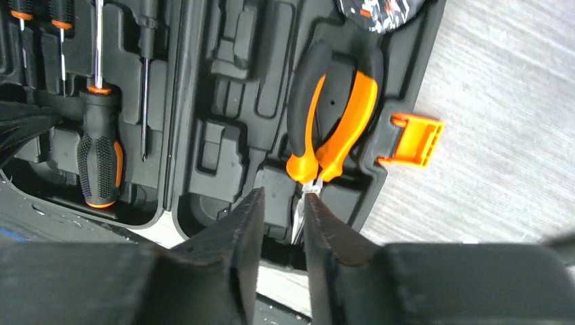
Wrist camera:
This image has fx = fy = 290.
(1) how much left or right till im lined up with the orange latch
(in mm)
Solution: Just about 102 mm to the right.
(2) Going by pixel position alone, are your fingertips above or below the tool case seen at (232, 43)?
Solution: The fingertips appear below the tool case seen at (232, 43) in the camera image.
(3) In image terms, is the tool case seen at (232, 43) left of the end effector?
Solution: yes
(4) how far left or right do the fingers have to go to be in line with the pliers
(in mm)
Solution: For the pliers: 14 mm to the right.
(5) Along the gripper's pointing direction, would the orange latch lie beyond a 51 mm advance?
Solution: yes
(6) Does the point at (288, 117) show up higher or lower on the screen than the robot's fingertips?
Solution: The point at (288, 117) is higher in the image.
